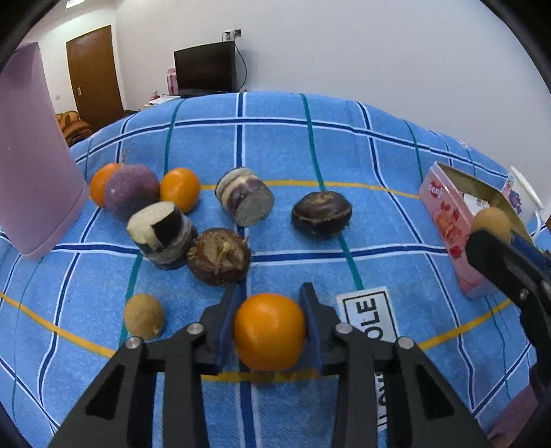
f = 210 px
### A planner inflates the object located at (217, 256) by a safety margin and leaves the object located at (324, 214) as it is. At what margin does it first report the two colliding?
4.1 centimeters

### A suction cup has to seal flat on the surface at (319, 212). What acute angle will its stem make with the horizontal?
71°

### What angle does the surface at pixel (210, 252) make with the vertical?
75°

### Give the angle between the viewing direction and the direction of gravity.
43°

